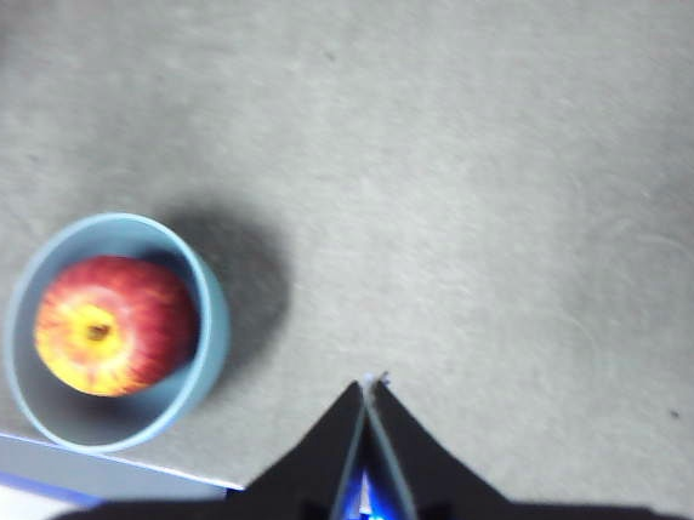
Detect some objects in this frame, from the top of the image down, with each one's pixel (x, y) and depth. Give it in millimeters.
- red apple: [107, 325]; 273 mm
- blue bowl: [75, 421]; 284 mm

